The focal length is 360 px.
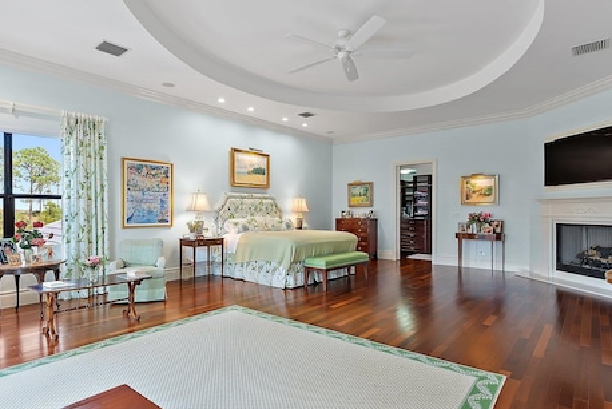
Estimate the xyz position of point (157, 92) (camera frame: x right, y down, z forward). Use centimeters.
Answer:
(-242, -180, 582)

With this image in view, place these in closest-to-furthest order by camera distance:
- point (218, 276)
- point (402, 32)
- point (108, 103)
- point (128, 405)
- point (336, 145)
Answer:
point (128, 405) < point (402, 32) < point (108, 103) < point (218, 276) < point (336, 145)

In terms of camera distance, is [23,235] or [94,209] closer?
[23,235]

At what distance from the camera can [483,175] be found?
7.61 m

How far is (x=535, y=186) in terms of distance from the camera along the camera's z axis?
6932mm

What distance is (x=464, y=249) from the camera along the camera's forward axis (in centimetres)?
791

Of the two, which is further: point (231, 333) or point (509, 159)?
point (509, 159)

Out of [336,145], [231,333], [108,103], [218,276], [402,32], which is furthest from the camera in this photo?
[336,145]

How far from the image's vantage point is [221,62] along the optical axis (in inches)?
206

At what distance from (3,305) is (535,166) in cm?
860

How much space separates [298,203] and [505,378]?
19.7 feet

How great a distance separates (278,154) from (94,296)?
188 inches

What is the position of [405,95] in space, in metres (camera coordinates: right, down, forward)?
(1.82, -2.01, 6.85)

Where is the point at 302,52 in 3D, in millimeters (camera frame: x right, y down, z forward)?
(-57, -2016, 4893)

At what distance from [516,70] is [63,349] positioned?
6095mm

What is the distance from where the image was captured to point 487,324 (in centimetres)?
388

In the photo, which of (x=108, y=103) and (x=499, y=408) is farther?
(x=108, y=103)

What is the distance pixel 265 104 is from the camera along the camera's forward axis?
6.47 metres

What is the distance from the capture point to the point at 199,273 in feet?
21.5

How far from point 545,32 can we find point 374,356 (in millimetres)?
3780

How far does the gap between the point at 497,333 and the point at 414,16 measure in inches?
133

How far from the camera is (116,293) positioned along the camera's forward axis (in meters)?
4.47

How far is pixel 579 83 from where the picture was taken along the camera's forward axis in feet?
18.2
